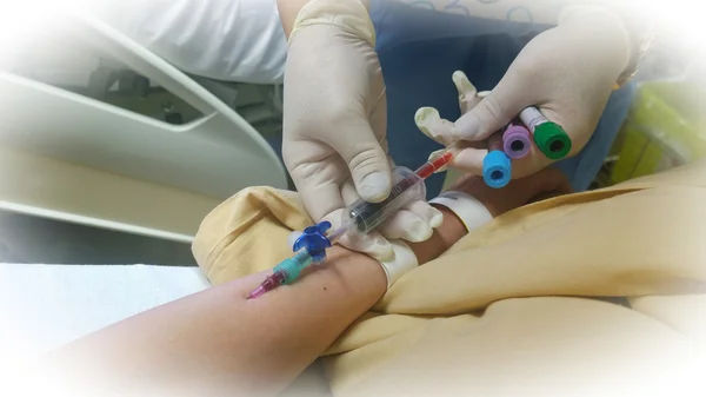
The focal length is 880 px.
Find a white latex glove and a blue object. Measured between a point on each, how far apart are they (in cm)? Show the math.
White latex glove: at (547, 86), depth: about 55.2 cm
Blue object: at (314, 240), depth: about 50.5 cm
Offset across the image: about 17.3 cm
Depth offset = 55.2 - 50.5 = 4.7 cm
Distance = sqrt(offset across the image^2 + depth offset^2) = sqrt(17.3^2 + 4.7^2) = 17.9 cm
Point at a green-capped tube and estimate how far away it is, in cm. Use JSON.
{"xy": [546, 133], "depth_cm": 51.5}
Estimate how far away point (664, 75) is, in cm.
69.8
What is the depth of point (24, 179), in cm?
64.8
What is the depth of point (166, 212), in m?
0.722
